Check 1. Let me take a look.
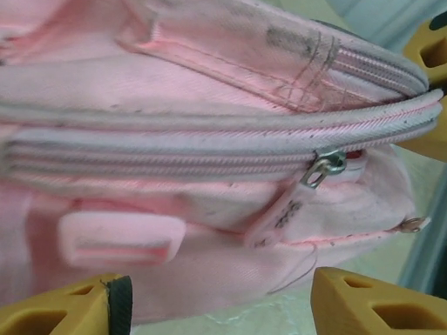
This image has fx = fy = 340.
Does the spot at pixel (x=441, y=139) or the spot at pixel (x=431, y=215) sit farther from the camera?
The spot at pixel (x=431, y=215)
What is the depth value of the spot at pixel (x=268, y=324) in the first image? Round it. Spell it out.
Twenty-five centimetres
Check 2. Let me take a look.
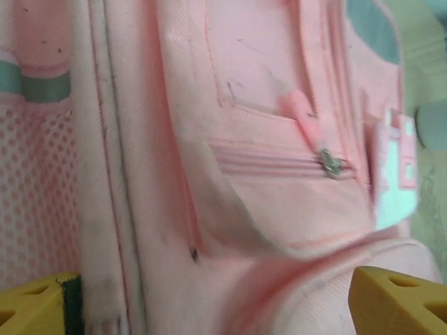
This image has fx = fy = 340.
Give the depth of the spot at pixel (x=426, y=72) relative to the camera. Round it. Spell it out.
Fifty-nine centimetres
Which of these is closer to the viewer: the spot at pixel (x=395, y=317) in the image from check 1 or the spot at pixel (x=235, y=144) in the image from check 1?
The spot at pixel (x=395, y=317) in the image from check 1
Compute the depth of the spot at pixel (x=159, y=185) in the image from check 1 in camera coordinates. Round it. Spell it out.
Eleven centimetres
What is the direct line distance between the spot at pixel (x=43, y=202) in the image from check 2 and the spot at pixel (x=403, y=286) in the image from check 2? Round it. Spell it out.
Nine centimetres
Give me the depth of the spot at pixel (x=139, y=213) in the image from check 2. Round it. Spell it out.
Nine centimetres
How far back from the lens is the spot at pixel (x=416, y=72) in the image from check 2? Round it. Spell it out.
Fifty-five centimetres
